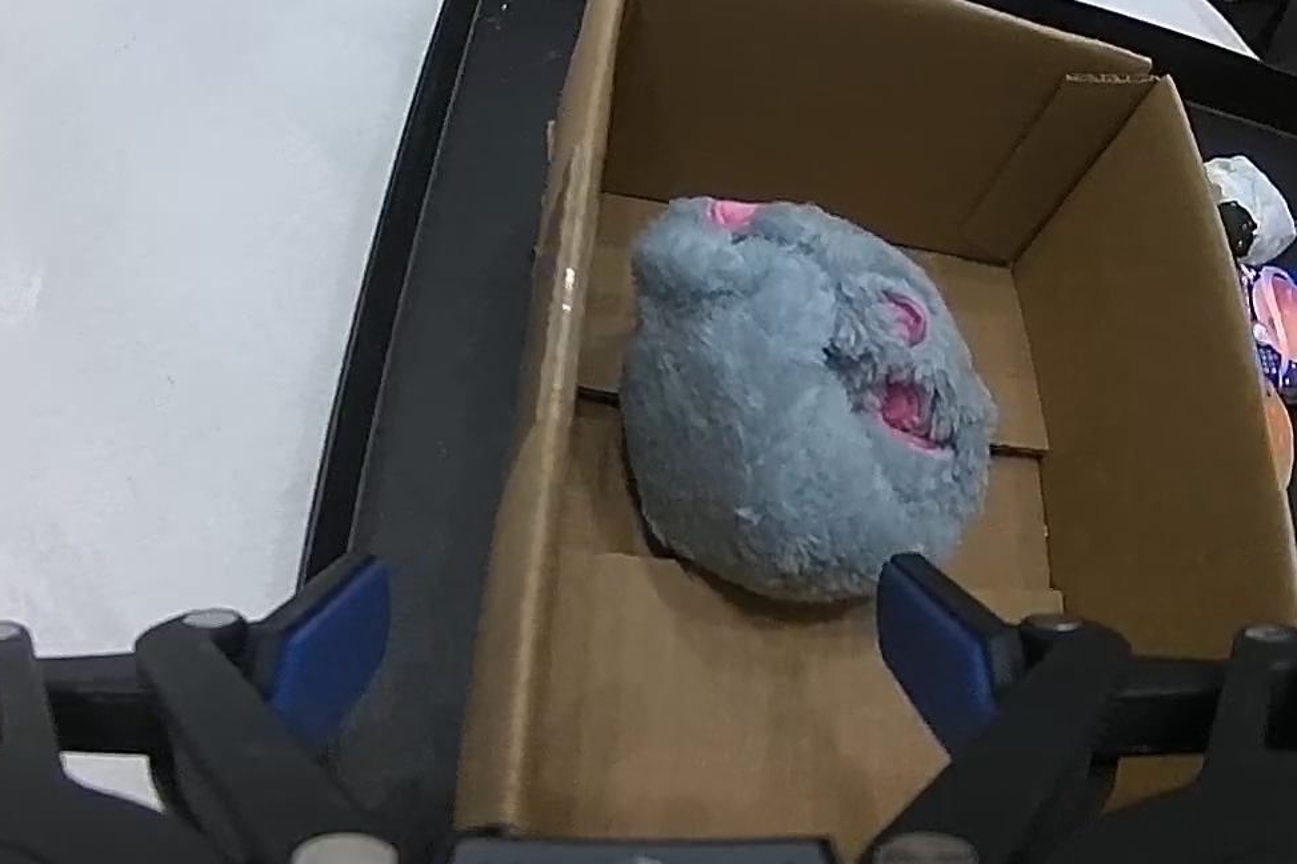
Q: Quick one: is the grey plush toy at (x=807, y=404) under 0.04 m wide? True or false?
A: False
Q: For the cardboard box at (x=636, y=700) and the black tray at (x=421, y=430), which is farther from the camera?
A: The black tray
Q: From the camera, how far is the grey plush toy at (x=807, y=404)? Roughly is fine.
A: 0.19 m
